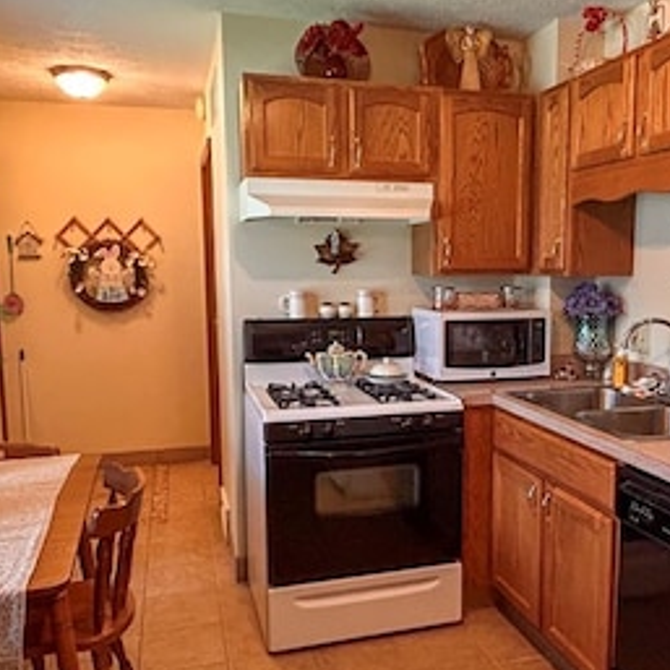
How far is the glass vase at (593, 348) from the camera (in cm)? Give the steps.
Edges: (593, 319), (593, 380)
True size ≈ 27.1 cm
Apparent size = 380 − 319 = 61 px
Focal length ≈ 700 px
Distance = focal length × true size / apparent size = 700 × 27.1 / 61 = 311.0 cm
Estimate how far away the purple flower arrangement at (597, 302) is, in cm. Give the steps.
Edges: (562, 301), (623, 299)
True size ≈ 26.4 cm
Apparent size = √((623 − 562)² + (301 − 299)²) = 61 px
Distance = focal length × true size / apparent size = 700 × 26.4 / 61 = 303.0 cm
